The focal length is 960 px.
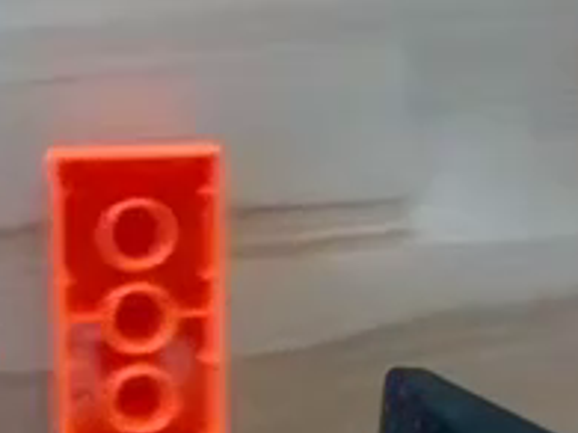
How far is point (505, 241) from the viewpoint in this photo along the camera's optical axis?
22.0cm

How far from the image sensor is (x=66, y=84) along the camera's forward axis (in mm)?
190

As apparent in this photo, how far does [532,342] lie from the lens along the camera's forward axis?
22.6 centimetres

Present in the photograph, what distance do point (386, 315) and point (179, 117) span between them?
0.206ft

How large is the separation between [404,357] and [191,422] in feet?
0.182

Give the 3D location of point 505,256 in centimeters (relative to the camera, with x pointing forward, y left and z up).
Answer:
(22.1, -4.5, -0.9)

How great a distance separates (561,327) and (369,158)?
2.34 inches

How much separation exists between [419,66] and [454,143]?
0.72 inches

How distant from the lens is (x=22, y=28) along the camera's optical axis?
0.610 ft

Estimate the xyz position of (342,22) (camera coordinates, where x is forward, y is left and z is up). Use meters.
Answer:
(0.204, -0.010, 0.040)

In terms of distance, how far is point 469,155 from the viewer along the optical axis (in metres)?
0.215

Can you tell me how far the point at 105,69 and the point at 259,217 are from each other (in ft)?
0.146

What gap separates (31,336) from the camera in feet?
0.640

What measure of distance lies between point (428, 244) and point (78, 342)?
0.265 feet

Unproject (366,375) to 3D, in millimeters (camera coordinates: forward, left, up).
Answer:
(216, -16, -35)

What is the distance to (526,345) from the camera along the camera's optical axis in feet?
0.739

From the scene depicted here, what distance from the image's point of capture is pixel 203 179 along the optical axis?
0.588 ft

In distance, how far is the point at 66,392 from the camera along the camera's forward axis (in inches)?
6.87
